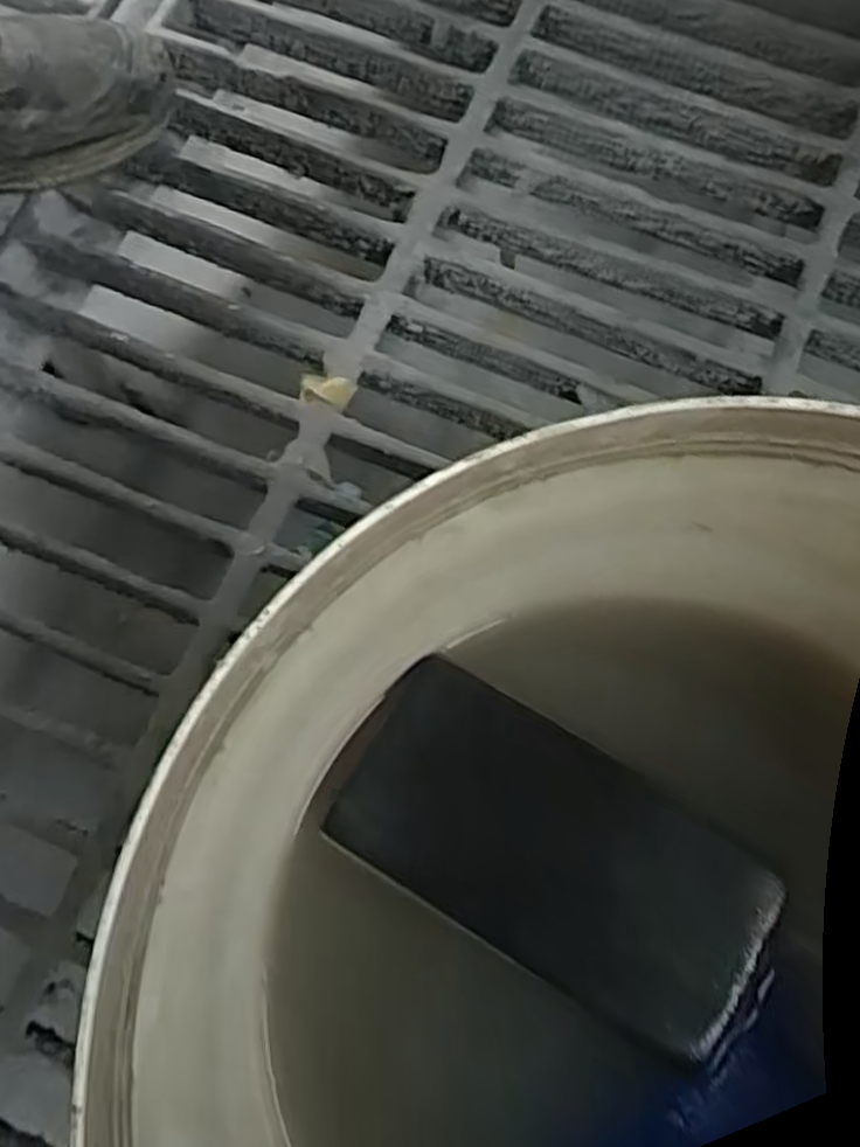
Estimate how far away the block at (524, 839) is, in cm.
26.9
